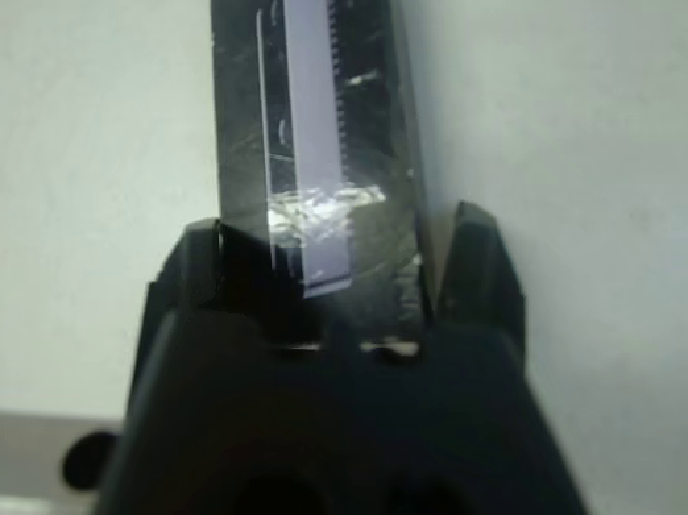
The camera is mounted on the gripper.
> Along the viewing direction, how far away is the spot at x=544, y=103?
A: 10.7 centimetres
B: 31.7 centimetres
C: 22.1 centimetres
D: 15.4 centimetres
A
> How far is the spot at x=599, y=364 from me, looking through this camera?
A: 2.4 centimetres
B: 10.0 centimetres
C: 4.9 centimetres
B
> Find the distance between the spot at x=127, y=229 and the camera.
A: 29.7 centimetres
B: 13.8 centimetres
B
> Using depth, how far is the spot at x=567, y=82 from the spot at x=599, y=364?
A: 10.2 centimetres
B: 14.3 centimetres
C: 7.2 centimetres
C
